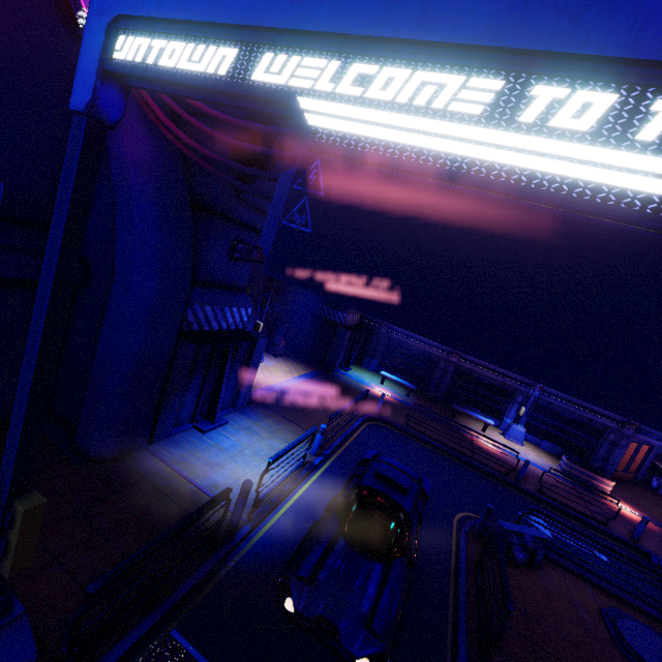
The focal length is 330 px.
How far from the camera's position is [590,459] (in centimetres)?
1966

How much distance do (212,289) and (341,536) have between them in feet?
23.3

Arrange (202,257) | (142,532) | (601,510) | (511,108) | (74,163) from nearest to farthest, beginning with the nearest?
(511,108)
(74,163)
(142,532)
(202,257)
(601,510)

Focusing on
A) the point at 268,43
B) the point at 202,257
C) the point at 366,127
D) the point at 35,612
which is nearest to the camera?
the point at 366,127

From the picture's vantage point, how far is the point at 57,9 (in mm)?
6125

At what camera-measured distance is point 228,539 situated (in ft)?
22.1

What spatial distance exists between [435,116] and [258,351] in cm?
1045

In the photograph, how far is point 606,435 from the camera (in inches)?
758

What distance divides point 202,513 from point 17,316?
229 inches

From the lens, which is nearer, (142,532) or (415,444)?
(142,532)

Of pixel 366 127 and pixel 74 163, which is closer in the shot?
pixel 366 127

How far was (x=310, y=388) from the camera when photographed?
16547 mm

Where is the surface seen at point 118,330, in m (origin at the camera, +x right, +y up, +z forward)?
(-4.43, 0.01, 6.89)

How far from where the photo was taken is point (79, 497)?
6.46 meters

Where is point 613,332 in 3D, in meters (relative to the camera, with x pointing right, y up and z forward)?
(1.23, -0.01, 1.43)

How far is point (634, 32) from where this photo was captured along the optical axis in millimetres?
1391

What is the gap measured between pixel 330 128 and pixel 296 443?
7995mm

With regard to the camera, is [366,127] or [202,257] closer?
[366,127]

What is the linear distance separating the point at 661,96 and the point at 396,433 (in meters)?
15.2

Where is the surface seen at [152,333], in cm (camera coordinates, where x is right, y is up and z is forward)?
(-391, -6, 725)

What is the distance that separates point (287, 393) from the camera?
14.9 meters

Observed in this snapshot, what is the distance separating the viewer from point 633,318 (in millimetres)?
1407

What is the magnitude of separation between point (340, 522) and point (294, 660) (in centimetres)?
214
